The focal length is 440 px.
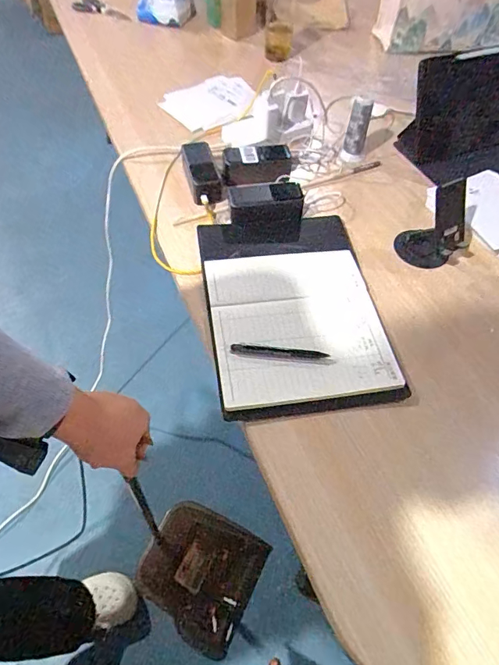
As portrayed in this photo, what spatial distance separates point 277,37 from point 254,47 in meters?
0.070

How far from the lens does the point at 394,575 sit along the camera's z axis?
1.580 ft

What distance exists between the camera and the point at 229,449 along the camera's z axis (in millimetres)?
1357

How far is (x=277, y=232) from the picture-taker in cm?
76.9

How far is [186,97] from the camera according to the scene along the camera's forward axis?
109.3 centimetres

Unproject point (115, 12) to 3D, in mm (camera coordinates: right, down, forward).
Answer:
(-455, -1092, 1514)

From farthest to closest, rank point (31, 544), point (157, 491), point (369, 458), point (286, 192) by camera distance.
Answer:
point (157, 491) → point (31, 544) → point (286, 192) → point (369, 458)

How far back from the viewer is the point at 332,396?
604mm

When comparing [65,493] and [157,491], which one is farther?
[157,491]

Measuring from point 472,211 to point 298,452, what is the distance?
0.567m

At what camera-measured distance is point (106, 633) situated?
1052 mm

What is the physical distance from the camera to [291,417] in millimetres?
576

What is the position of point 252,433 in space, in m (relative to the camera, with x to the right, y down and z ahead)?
(0.004, 0.129, 0.562)

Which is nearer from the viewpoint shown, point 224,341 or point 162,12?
point 224,341

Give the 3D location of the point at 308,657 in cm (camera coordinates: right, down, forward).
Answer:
(14.3, 78.2, 105.8)

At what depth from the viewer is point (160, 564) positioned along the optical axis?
1160mm

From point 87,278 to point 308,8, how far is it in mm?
1344

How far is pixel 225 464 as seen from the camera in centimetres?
134.4

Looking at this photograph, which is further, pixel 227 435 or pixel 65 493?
pixel 227 435

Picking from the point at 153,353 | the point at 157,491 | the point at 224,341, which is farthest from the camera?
the point at 153,353

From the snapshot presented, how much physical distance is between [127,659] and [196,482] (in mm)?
451

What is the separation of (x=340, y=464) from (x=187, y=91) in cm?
98.2

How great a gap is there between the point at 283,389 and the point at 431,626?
0.305 m
